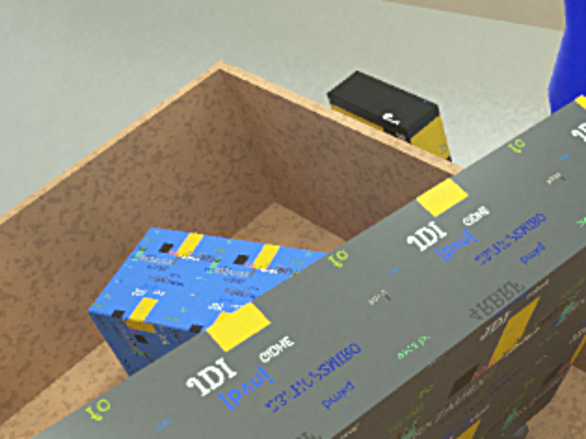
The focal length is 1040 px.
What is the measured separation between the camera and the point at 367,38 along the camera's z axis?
87.3 cm

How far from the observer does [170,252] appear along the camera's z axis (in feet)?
2.018

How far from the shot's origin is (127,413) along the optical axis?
320 millimetres

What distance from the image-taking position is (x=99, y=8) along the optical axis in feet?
3.421

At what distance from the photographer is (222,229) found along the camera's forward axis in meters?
0.724

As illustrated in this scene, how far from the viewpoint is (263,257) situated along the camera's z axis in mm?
588
